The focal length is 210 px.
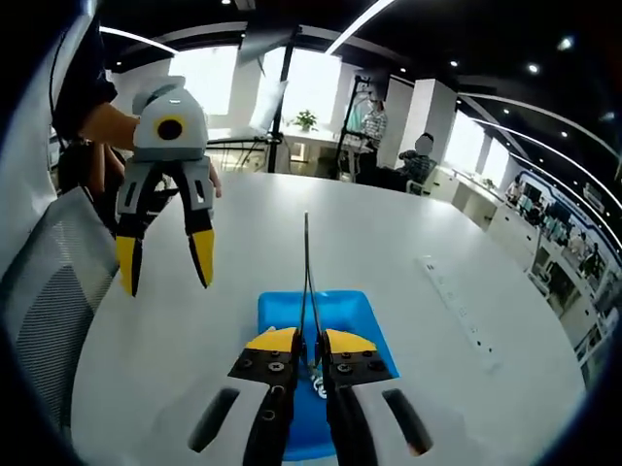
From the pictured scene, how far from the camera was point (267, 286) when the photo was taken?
278mm

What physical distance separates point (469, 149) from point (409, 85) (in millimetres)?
2088

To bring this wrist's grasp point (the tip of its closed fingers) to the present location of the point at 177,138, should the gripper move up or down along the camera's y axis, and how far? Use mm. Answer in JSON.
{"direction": "up", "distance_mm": 148}

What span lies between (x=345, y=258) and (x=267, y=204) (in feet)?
0.799

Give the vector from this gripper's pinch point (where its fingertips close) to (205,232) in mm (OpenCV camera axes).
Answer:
(-98, -66, 39)

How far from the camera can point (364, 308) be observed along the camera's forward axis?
0.216m

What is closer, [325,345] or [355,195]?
[325,345]

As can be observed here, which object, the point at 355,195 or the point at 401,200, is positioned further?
the point at 401,200

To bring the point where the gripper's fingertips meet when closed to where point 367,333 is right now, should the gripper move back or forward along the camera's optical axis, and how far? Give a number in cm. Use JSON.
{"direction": "forward", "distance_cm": 7.5}

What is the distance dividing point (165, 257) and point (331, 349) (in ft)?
1.026

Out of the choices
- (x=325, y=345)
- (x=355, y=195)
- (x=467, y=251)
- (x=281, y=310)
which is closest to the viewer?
(x=325, y=345)

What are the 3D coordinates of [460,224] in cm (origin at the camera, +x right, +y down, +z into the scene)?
(59.8, -5.2, 67.1)

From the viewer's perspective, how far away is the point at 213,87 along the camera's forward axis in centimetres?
298.0

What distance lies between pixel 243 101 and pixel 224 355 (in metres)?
4.421

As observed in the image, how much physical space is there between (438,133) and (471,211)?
1.829m

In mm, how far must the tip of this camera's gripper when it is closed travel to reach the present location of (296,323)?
115

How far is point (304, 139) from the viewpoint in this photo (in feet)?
6.672

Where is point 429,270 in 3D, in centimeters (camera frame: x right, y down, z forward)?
(24.6, 6.9, 37.8)

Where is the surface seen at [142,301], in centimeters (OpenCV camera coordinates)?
(-22.9, 8.6, 19.7)

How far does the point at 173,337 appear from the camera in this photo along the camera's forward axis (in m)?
0.176

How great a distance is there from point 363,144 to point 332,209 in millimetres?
1929

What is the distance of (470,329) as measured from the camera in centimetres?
25.0

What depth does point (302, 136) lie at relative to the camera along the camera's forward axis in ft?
6.730

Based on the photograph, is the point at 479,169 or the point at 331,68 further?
the point at 479,169

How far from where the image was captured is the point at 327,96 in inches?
128.54

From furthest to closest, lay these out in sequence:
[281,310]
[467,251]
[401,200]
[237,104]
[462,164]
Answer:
[462,164]
[237,104]
[401,200]
[467,251]
[281,310]

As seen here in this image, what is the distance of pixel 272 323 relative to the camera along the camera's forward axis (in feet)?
0.724
